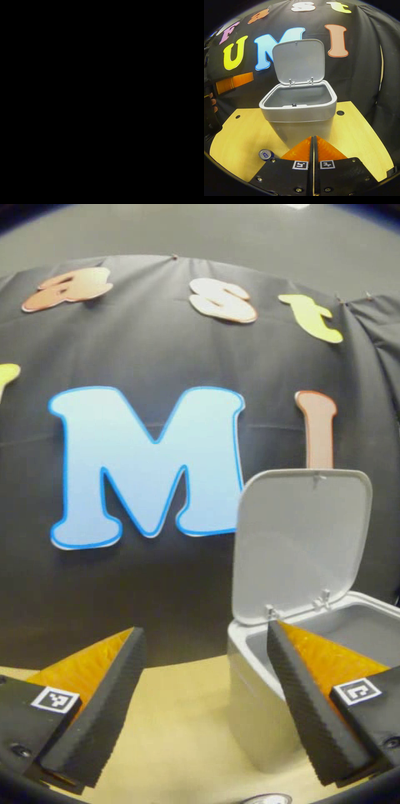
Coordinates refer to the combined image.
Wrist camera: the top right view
As the crow flies, the grey desktop bin at [299, 110] to the pop can at [265, 154] is 22.8 centimetres.
Between the wooden desktop at [356, 136] and the spot at pixel [303, 56], the distance is 45.0 centimetres.
The range from the camera to the grey desktop bin at [299, 110] is 18.5 centimetres.
From the camera's viewpoint, the farther of the wooden desktop at [356, 136] and the pop can at [265, 154] is the wooden desktop.
Out of the spot at pixel [278, 134] and the spot at pixel [254, 120], the one further from the camera is the spot at pixel [254, 120].
In this photo, of the spot at pixel [303, 56] and the spot at pixel [316, 154], the one closer to the camera is the spot at pixel [316, 154].
In this image, the depth of the spot at pixel [363, 114] is roughly 60.4 centimetres.
